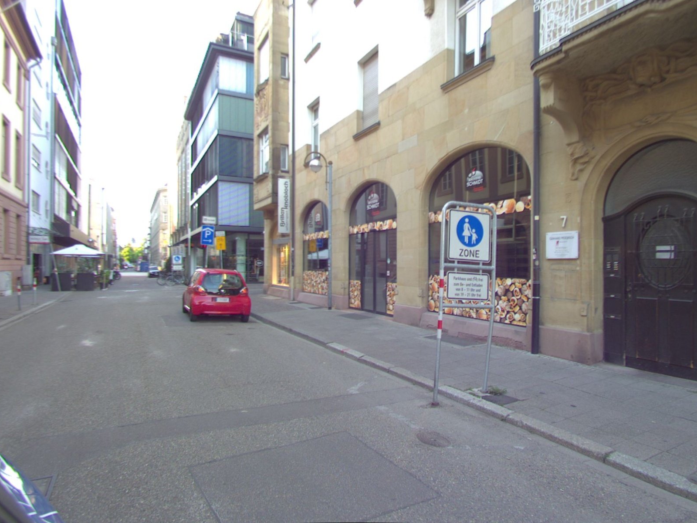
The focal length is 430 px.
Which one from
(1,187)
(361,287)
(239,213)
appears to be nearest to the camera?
(361,287)

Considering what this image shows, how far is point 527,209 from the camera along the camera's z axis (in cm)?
735

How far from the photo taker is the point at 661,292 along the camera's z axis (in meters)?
5.62

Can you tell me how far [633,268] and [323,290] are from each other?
10.7m

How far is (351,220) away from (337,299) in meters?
2.44

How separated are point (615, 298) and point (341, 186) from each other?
29.4 feet

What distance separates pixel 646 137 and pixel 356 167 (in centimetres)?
803

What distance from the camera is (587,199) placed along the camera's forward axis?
20.5ft

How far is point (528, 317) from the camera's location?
24.0ft

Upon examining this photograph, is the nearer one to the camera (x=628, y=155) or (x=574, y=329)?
(x=628, y=155)

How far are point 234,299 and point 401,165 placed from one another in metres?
5.77

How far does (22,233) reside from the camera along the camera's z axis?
25.2m

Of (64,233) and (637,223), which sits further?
(64,233)

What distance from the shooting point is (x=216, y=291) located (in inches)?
471

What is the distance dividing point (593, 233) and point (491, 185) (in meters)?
2.20

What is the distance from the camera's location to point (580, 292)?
6.30 m

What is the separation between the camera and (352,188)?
12.9 metres

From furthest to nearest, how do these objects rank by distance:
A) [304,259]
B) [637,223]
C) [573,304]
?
[304,259] → [573,304] → [637,223]

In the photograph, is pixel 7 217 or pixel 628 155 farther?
pixel 7 217

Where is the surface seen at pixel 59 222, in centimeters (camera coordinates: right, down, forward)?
(-2541, -331, 3873)

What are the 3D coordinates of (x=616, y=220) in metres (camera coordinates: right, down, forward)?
(3.83, -0.57, 6.12)

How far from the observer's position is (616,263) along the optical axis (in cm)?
610

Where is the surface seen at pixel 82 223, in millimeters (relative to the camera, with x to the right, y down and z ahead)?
(-32404, -4489, 53633)
